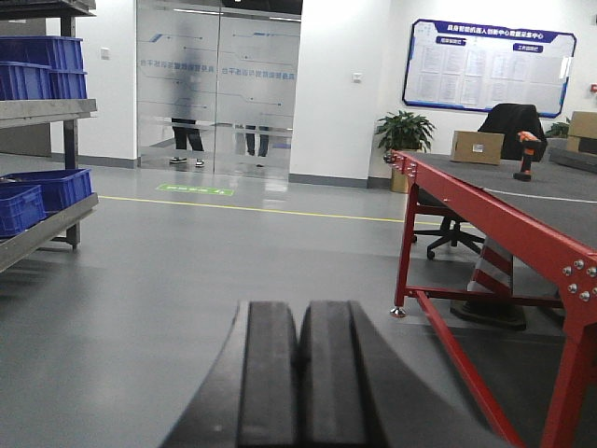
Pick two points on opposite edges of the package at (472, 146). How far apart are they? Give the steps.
Real span ≈ 23.6 cm
Edges: (452, 145), (501, 149)
Apparent span = √((501 - 452)² + (149 - 145)²) = 49 px
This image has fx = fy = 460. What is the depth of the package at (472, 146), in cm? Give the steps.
Distance from the camera = focal length × real span / apparent span = 460 × 23.6 / 49 = 221.6 cm
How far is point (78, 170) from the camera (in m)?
2.523
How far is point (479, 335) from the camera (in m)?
2.103
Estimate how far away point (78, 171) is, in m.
2.503
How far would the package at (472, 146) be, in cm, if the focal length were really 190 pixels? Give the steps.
Distance from the camera = focal length × real span / apparent span = 190 × 23.6 / 49 = 91.5 cm
